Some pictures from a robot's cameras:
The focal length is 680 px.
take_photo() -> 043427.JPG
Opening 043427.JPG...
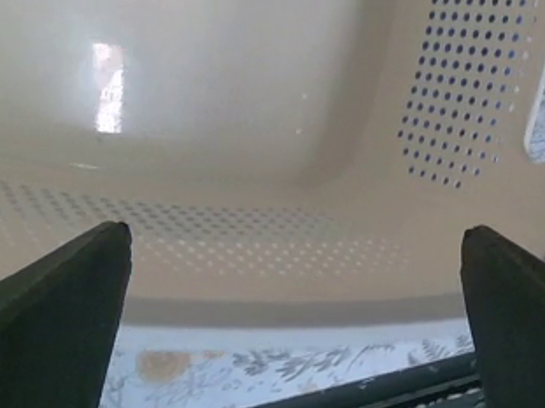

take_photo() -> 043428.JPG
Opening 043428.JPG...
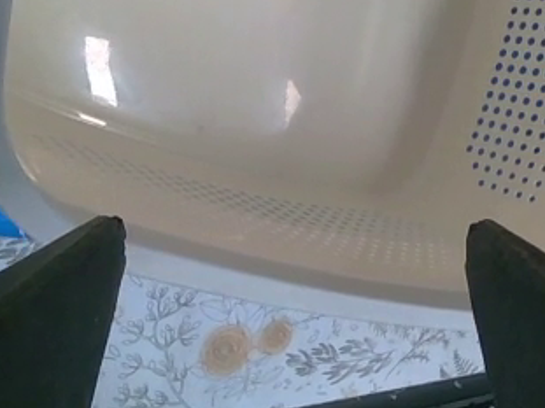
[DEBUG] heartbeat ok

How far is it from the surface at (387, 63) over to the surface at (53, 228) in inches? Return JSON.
{"result_in": 13.2}
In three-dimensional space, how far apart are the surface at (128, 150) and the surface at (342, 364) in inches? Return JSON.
{"result_in": 10.9}
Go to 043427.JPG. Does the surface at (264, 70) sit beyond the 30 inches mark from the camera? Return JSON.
{"result": false}
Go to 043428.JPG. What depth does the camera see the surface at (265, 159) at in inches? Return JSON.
{"result_in": 17.0}
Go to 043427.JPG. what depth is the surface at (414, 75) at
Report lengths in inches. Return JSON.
{"result_in": 17.8}
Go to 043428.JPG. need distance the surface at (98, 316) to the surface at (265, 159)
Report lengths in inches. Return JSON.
{"result_in": 11.8}
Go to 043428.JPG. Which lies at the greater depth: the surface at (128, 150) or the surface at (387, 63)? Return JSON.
{"result": "surface at (387, 63)"}
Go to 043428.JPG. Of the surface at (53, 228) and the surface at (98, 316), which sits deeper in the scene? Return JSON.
{"result": "surface at (53, 228)"}
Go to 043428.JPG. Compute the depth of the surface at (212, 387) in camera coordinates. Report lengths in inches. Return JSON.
{"result_in": 19.4}
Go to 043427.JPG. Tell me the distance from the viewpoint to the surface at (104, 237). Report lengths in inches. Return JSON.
{"result_in": 5.2}
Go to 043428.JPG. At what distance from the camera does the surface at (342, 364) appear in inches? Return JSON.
{"result_in": 21.9}
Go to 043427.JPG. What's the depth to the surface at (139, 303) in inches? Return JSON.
{"result_in": 9.1}
